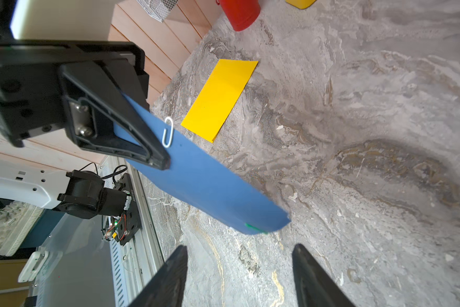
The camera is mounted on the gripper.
The blue document located at column 212, row 187 has a depth from the camera of 11.8 cm.
The lateral move that lines the hand up with the blue document located at column 212, row 187 is 2.0 cm to the left.
To point straight at the blue document located at column 212, row 187, the robot's hand shifts in its camera picture up.
